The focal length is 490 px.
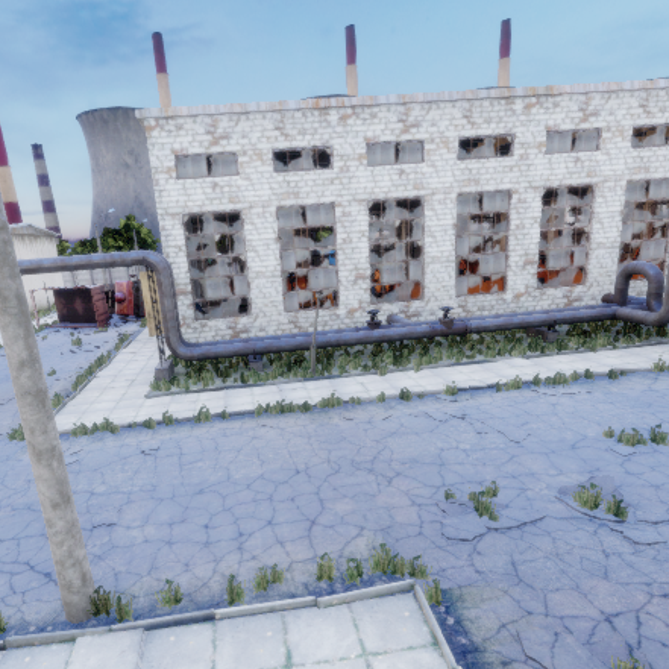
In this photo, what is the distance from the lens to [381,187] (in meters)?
24.8

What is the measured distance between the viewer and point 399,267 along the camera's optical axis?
4100 centimetres

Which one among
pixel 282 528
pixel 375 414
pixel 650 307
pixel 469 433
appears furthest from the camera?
pixel 650 307

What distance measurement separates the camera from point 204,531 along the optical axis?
29.3 feet

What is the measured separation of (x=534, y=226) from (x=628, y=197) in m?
52.8

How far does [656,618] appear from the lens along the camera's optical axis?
22.2 feet

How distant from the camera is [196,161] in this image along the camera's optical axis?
3544cm

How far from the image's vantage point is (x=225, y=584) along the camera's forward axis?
7425 millimetres

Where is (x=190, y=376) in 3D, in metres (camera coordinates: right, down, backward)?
(-6.17, 1.84, -20.00)

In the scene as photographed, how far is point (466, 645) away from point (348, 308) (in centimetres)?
1999

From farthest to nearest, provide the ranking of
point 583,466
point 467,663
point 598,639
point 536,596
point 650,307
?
point 650,307 > point 583,466 > point 536,596 > point 598,639 > point 467,663

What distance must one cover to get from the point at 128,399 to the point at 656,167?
92.3 feet

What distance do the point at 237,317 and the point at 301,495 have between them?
50.5 ft

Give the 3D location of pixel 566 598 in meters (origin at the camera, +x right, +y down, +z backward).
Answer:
(3.36, 3.88, -7.13)

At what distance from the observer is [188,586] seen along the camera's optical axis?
24.3 ft

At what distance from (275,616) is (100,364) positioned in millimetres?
19766

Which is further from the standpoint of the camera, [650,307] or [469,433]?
[650,307]

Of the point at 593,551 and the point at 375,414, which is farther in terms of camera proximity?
the point at 375,414

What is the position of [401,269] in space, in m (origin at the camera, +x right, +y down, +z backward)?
(5.15, -5.06, -40.68)

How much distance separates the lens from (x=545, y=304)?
27.7 meters

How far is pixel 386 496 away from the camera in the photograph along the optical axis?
33.1 ft

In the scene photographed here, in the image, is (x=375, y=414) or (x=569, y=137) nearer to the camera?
(x=375, y=414)

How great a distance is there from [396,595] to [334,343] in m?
14.3
